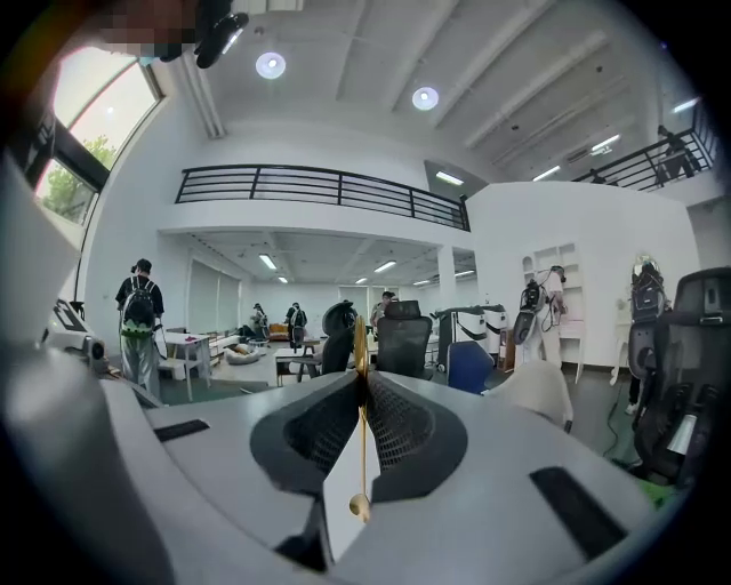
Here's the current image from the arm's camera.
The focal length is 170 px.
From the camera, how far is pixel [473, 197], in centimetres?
The depth is 336.5 cm.
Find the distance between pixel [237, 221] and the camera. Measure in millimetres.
It's about 2150 mm away.
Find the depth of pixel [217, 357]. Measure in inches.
Somewhere near 134.9 in.
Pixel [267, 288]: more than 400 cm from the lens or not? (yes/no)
yes
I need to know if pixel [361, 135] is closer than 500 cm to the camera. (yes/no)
yes
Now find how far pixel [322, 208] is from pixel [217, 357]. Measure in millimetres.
Approximately 4406 mm.
